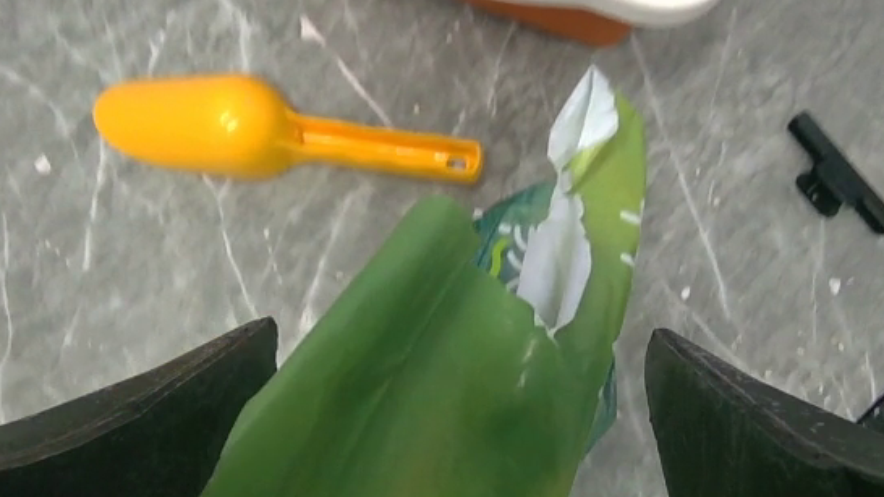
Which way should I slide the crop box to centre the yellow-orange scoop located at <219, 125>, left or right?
left
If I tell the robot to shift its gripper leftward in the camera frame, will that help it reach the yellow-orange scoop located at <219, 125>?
yes
